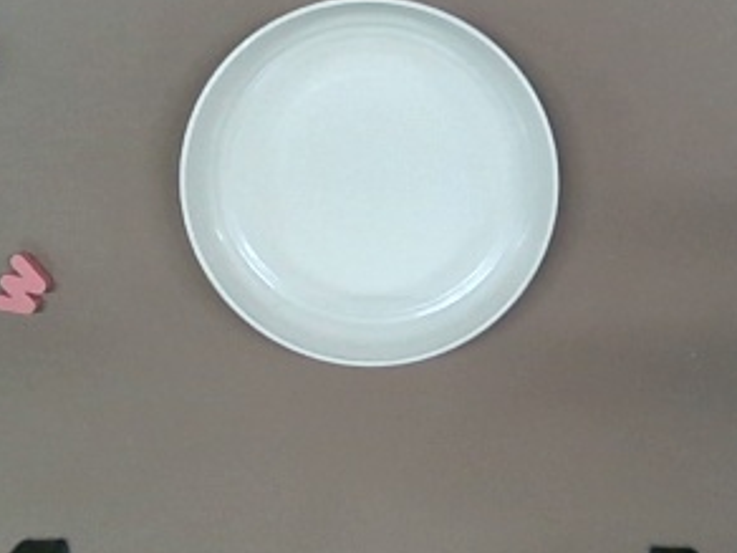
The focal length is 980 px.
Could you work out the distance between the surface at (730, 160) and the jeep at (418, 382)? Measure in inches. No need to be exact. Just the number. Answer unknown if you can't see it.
unknown
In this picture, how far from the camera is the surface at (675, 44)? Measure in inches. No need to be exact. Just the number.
20
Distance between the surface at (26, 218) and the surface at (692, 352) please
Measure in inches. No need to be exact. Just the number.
15
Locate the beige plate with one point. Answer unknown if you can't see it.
(367, 183)
